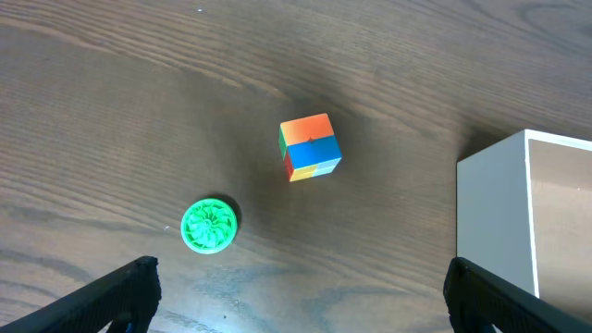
If the green round toy were shoved sideways into the multicoloured cube at (311, 153), which side of the green round toy would take the hit, right or left, as the camera sees it?
right
Would a robot be mistaken if it reported that the multicoloured cube at (311, 153) appears right of the green round toy in the camera image?
no
